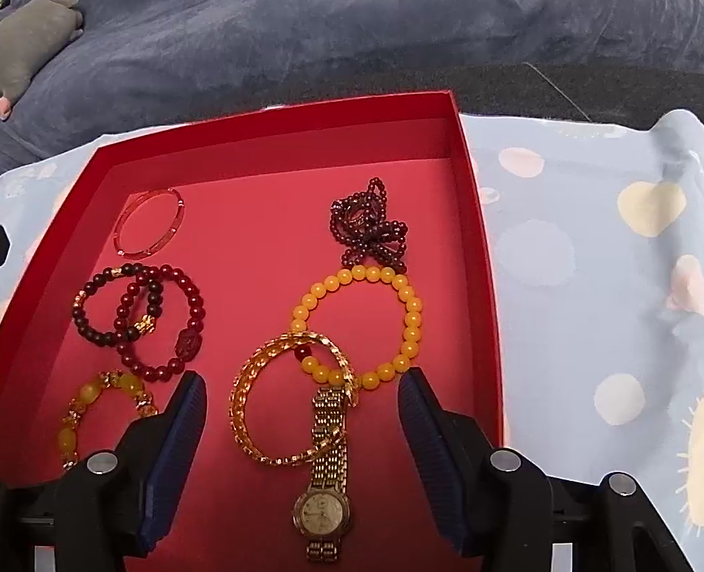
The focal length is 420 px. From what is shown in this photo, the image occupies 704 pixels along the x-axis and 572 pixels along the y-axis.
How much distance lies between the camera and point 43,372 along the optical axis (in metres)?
0.197

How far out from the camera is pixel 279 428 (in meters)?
0.170

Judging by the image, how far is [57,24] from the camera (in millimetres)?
768

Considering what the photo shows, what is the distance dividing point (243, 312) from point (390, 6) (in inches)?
25.03

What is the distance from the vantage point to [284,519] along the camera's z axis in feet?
0.483

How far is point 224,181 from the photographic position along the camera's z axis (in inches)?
10.53

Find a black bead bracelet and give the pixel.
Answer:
(96, 309)

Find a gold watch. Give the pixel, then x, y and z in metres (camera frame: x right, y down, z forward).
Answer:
(324, 506), at (-0.009, 0.083, 0.143)

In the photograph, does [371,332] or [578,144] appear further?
[578,144]

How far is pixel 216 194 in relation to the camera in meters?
0.263

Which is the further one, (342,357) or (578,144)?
(578,144)

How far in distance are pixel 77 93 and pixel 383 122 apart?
0.800 m

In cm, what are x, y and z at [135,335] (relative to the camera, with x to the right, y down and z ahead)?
(-11.7, 2.8, 20.7)

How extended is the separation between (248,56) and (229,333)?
24.79 inches

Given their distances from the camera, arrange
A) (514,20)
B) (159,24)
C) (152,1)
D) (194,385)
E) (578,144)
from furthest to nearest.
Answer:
(152,1) → (159,24) → (514,20) → (578,144) → (194,385)

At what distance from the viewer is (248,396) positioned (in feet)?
0.594

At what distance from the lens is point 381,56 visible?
650 mm

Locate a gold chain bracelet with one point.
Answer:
[293,404]

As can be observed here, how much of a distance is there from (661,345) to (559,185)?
0.363 ft

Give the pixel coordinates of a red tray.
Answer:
[477, 254]

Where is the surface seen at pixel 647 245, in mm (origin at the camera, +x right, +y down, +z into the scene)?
(162, -20, 187)

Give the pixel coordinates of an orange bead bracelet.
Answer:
(361, 322)

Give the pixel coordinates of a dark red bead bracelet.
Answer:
(164,329)
